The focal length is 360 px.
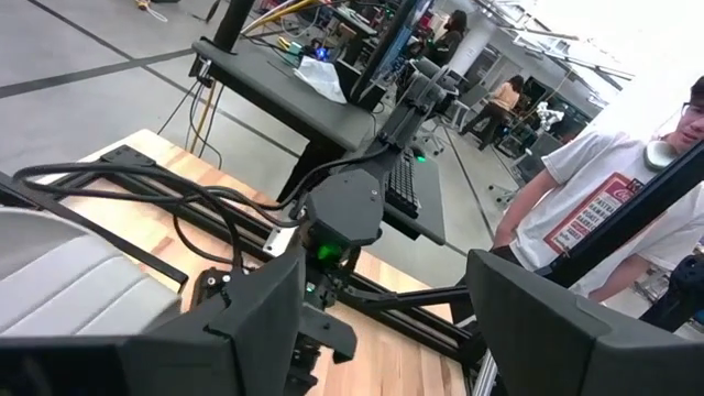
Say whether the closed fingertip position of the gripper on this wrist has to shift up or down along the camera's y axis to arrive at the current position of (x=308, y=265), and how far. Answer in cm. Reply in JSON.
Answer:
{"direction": "down", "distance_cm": 3.9}

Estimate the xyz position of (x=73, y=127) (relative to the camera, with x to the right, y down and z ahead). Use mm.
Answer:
(-1418, -373, 1773)

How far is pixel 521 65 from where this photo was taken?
4.681 meters

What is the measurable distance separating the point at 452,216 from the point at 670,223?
2371 millimetres

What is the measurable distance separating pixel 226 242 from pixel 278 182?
1.723m

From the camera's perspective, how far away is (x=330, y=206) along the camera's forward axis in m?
0.277

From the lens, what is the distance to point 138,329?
0.199 meters

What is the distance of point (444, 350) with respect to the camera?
68.3 centimetres

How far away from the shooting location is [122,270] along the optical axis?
217 millimetres

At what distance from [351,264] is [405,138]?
0.176m

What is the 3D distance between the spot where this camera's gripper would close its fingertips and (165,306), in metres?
0.174

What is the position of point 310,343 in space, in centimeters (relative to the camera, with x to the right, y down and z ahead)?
(-3.0, 9.6, 23.9)

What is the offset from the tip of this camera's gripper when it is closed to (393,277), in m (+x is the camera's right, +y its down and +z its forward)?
(0.073, 0.149, 0.673)

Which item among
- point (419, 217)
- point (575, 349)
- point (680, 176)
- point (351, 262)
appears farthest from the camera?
point (419, 217)

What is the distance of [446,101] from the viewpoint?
1.437 ft

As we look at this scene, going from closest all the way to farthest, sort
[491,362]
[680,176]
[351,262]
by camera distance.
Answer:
[351,262] < [680,176] < [491,362]

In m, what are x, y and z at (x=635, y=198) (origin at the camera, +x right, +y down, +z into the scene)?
(0.409, -0.004, 0.515)

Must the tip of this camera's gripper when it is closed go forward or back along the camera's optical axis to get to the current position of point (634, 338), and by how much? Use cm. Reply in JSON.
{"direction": "back", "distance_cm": 5.3}

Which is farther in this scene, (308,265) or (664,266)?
(664,266)

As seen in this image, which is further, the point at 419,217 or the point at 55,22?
the point at 55,22

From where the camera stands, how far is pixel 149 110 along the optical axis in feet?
7.292

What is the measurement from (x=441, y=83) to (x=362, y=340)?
0.427 metres

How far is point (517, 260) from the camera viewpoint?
4.232 feet

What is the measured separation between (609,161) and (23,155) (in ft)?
7.501

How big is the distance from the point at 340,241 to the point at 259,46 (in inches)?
36.17

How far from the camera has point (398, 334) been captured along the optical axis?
662 millimetres

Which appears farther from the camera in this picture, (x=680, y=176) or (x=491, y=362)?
(x=491, y=362)
